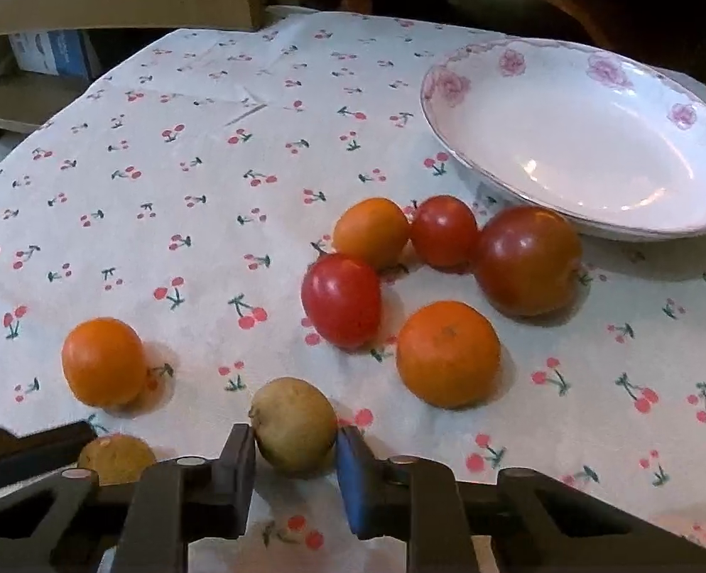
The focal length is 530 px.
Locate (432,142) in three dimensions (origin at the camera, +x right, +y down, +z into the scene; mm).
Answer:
(45, -79, 279)

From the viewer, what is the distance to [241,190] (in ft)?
0.848

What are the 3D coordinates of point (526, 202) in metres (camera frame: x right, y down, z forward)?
(0.070, -0.034, 0.202)

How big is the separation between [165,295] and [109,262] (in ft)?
0.131

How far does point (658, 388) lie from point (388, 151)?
17.8cm

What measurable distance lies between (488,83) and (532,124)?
3.8cm

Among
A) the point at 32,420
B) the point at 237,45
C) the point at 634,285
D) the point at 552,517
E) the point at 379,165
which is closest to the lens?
the point at 552,517

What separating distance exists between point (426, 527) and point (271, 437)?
7.0 centimetres

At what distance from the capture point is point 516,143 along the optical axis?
269mm

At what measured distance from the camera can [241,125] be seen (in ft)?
0.976

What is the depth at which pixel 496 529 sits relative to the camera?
7.8 centimetres

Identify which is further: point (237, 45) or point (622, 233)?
point (237, 45)

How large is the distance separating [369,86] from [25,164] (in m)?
0.228

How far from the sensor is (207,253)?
0.230m

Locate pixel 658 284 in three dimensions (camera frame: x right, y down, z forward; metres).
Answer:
(0.138, -0.002, 0.209)

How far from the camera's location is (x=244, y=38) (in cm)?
39.2

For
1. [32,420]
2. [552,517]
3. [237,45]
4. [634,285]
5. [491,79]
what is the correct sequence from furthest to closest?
[237,45] → [491,79] → [634,285] → [32,420] → [552,517]

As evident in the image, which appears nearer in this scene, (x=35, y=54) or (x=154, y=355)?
(x=154, y=355)

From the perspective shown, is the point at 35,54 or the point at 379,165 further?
the point at 35,54

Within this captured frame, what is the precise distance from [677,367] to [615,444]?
0.157 ft

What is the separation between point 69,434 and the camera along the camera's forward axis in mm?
143

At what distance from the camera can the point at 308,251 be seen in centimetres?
22.9

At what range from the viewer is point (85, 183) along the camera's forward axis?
269 mm
